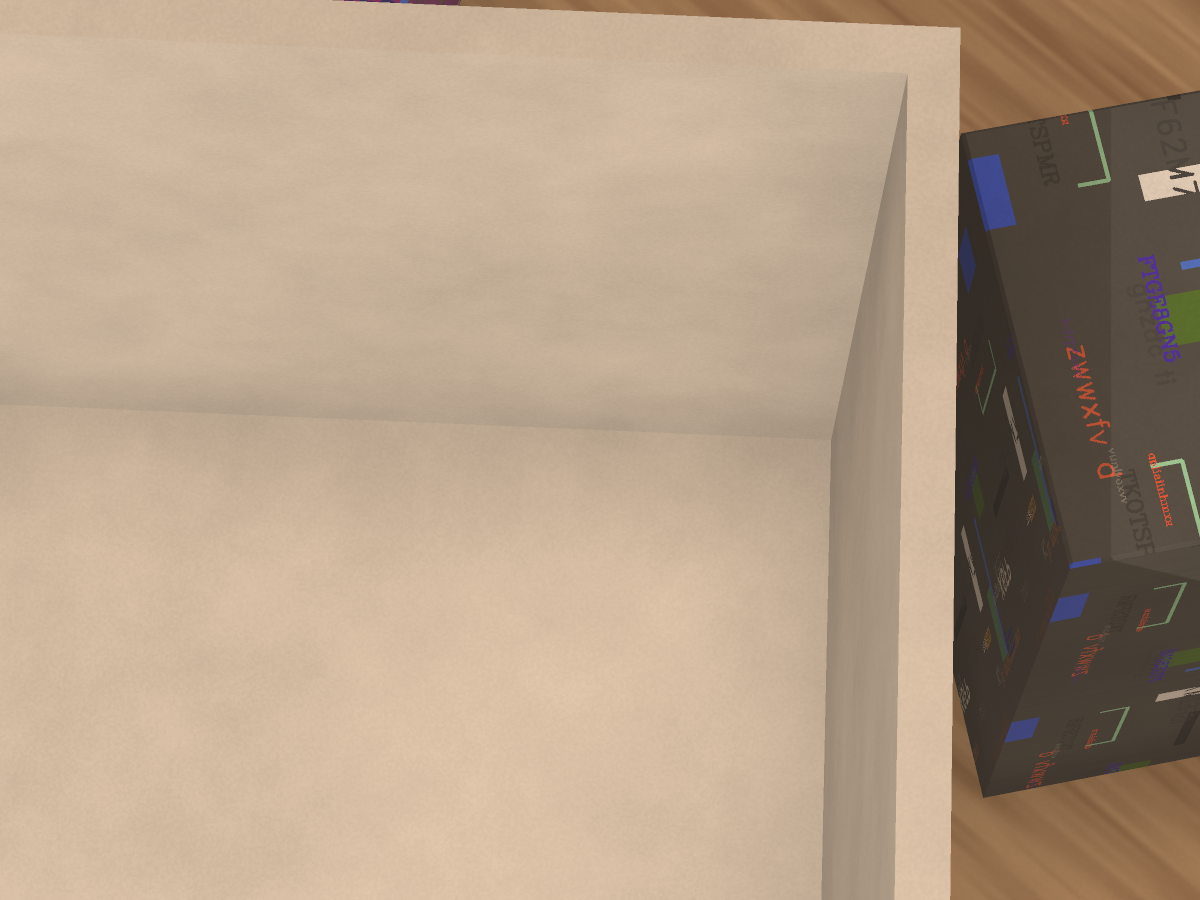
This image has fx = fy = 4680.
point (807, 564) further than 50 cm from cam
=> Yes.
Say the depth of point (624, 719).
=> Point (624, 719) has a depth from the camera of 111.9 cm.
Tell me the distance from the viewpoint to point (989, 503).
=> The camera depth at point (989, 503) is 103.3 cm.
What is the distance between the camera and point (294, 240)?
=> The estimated depth of point (294, 240) from the camera is 103.6 cm.
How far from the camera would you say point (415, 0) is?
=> Point (415, 0) lies at roughly 111.2 cm from the camera.
